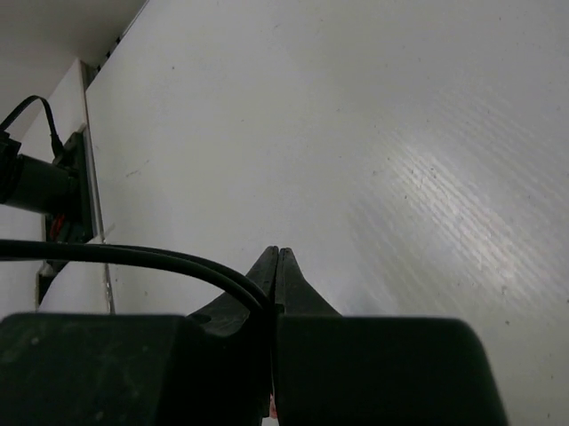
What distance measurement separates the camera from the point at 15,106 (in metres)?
0.610

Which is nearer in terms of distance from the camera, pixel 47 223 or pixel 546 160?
pixel 546 160

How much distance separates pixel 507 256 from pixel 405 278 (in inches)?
1.78

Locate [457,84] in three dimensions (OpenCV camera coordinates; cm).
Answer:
(8.8, -6.7, 18.4)

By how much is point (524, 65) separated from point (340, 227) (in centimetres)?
12.2

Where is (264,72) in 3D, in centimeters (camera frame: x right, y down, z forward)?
(-2.3, -11.3, 28.5)

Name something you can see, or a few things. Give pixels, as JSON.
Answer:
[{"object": "cord", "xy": [161, 257]}]

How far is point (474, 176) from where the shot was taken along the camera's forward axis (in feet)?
0.544

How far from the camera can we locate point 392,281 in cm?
17.5

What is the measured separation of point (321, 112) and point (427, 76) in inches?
2.75

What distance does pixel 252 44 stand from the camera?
306 millimetres

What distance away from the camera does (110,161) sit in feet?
1.349

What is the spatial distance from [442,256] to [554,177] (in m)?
0.057

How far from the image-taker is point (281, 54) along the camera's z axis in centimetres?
27.9

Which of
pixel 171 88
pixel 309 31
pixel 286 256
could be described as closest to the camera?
pixel 286 256

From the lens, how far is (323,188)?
0.216 metres

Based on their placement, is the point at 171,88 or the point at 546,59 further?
the point at 171,88

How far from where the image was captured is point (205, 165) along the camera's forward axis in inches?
11.67
